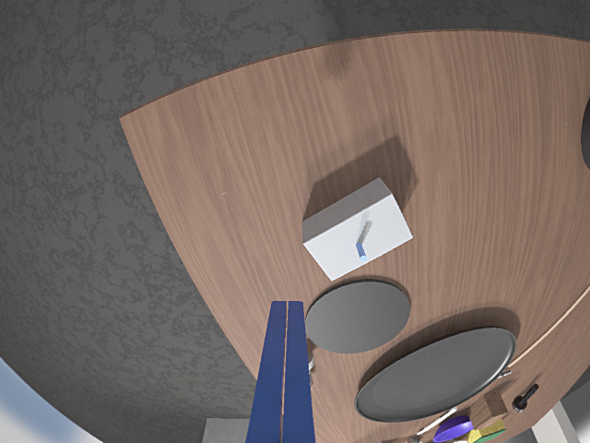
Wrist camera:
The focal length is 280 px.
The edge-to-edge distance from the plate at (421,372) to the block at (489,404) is 7 centimetres.
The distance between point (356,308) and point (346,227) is 10 centimetres.
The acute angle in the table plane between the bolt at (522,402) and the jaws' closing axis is 84 degrees.
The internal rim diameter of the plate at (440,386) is 23 centimetres.
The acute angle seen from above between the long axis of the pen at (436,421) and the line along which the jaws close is 72 degrees.
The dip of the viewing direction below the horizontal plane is 62 degrees.
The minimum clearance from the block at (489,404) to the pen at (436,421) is 5 centimetres.
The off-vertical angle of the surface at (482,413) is 0 degrees.
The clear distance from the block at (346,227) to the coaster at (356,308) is 3 centimetres.
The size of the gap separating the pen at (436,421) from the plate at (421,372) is 5 centimetres.
